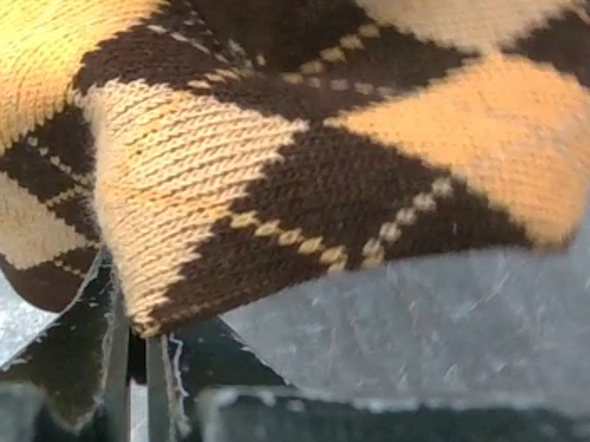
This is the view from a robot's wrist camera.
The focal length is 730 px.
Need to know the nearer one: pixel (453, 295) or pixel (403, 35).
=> Pixel (403, 35)
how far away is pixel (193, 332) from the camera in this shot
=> 96 mm
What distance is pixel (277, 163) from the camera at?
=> 96 mm
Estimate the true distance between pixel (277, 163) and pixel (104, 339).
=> 32 mm
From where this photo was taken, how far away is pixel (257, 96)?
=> 101 mm
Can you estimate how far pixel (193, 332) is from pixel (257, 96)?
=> 33 mm
